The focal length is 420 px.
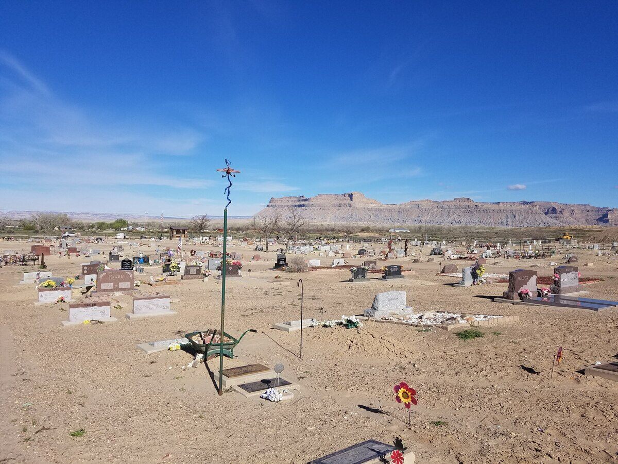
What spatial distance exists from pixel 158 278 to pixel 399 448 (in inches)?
877

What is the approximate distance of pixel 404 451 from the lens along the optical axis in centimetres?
560

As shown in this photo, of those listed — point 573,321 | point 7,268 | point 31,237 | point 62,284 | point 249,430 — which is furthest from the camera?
point 31,237

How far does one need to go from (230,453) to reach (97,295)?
1606 cm

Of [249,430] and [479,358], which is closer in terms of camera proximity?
[249,430]

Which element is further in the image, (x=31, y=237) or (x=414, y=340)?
(x=31, y=237)

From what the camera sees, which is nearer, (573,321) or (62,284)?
(573,321)

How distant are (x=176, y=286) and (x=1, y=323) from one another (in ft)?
31.2

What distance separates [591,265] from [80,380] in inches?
1483

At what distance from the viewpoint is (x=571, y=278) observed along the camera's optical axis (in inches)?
787

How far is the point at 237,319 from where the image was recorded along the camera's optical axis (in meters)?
15.3

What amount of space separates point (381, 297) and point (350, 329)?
252 centimetres

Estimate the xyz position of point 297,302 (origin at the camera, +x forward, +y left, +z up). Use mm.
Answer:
(19016, 500, -3177)

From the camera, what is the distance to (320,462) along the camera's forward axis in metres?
5.38

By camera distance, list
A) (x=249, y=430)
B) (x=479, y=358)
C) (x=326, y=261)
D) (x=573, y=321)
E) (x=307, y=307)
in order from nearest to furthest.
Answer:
1. (x=249, y=430)
2. (x=479, y=358)
3. (x=573, y=321)
4. (x=307, y=307)
5. (x=326, y=261)

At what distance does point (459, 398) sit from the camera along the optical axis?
7.93 metres

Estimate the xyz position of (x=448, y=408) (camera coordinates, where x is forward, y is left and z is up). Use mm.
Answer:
(7508, -2495, -3147)

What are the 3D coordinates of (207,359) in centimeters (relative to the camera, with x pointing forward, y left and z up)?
(1002, 242, -304)

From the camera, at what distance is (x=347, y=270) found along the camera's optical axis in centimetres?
3278

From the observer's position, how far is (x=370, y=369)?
9.70 meters

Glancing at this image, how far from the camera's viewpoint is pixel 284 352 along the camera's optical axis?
36.3 feet

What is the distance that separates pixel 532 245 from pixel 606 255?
59.3 ft

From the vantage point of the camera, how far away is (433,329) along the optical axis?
42.4ft
